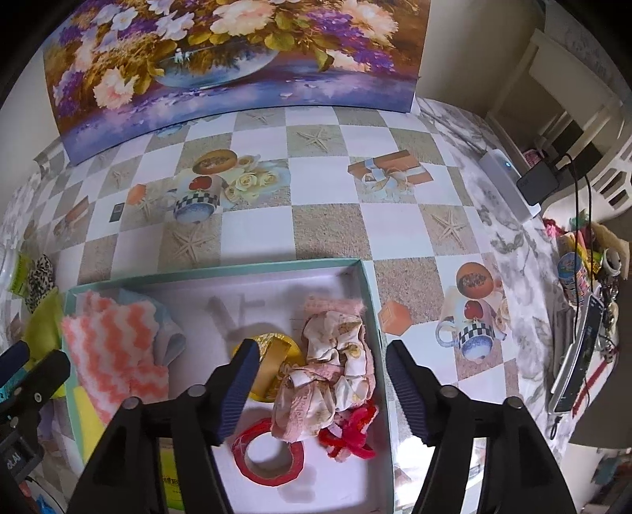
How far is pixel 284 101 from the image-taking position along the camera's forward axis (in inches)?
10.23

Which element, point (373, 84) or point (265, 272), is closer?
point (265, 272)

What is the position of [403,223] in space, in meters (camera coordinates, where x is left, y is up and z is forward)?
(-0.082, 0.053, 0.224)

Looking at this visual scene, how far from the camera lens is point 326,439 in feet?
0.467

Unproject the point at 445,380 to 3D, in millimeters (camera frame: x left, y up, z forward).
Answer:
(-111, -91, 181)

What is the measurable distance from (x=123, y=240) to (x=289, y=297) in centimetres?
19.4

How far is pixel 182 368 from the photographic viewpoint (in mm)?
164

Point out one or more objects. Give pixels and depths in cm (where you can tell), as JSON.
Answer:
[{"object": "pink-and-white zigzag cloth", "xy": [115, 348]}, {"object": "red tape ring", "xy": [269, 455]}, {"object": "gold ribbon roll", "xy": [277, 356], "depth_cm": 15.9}, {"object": "pink floral scrunchie", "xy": [336, 368], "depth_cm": 14.9}, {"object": "shallow teal-edged white box", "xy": [367, 293], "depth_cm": 16.9}]

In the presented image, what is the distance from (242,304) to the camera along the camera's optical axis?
0.607 feet

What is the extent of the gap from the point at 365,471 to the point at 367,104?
42.4cm

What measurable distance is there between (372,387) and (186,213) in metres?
0.224

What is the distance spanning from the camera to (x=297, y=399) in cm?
13.5

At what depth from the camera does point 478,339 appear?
7.69 inches

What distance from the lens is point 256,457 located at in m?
0.148

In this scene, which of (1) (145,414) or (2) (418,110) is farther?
(2) (418,110)

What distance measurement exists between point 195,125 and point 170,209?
143mm

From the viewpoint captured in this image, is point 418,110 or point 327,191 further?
point 418,110

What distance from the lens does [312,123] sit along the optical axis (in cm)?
25.7
